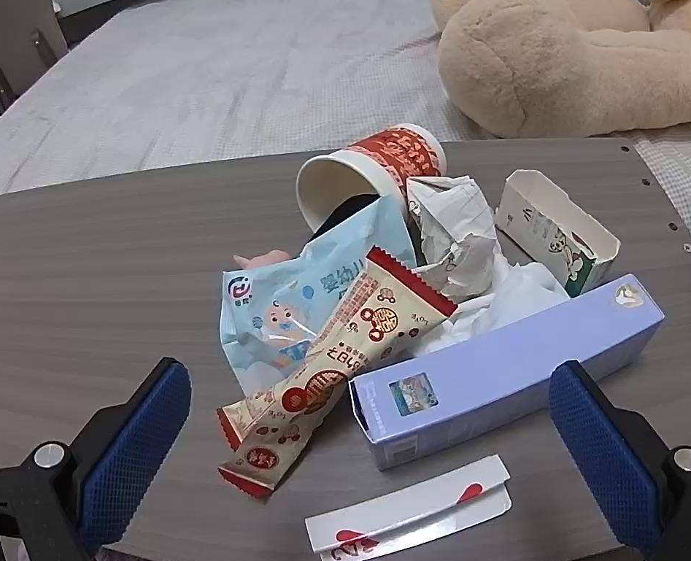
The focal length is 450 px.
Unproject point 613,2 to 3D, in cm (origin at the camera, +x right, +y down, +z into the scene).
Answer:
(48.7, -49.9, 59.0)

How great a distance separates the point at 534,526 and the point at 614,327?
0.099 m

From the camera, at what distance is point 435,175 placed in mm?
272

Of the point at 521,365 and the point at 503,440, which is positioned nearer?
the point at 521,365

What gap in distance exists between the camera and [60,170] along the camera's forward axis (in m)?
0.590

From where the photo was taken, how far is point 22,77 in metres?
1.133

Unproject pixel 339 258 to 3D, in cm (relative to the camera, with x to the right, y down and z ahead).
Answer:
(-0.3, -1.0, 21.4)

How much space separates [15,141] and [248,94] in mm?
523

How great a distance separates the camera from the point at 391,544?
0.173 metres

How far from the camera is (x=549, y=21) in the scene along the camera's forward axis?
0.363 meters

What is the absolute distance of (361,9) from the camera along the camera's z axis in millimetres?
890

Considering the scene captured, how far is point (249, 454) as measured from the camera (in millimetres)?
180

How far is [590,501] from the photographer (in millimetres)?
169

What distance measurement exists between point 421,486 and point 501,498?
39 mm

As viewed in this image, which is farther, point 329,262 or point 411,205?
point 411,205

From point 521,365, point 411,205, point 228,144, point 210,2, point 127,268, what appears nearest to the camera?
point 521,365

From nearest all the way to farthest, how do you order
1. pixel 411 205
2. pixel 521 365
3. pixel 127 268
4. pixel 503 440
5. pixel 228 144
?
1. pixel 521 365
2. pixel 503 440
3. pixel 411 205
4. pixel 127 268
5. pixel 228 144

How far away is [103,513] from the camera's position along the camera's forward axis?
0.220 ft

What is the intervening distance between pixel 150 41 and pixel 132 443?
113.1 cm

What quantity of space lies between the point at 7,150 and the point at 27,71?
0.746 meters

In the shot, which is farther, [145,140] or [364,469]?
[145,140]

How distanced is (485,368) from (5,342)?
1.090ft

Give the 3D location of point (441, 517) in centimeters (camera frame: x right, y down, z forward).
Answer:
(4.1, 10.7, 17.7)
